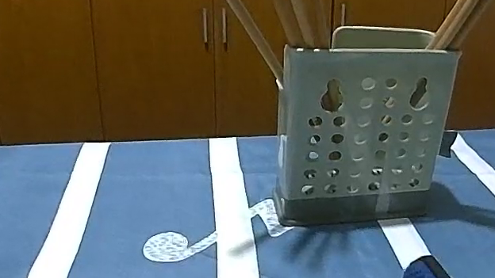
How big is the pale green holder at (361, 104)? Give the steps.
True size: about 15.5 cm
Edge pixels: (361, 221), (371, 27)
Apparent size = sqrt((371 - 361)^2 + (221 - 27)^2) = 194 px
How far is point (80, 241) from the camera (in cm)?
35.8
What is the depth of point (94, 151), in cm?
49.3
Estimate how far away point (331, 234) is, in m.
0.359
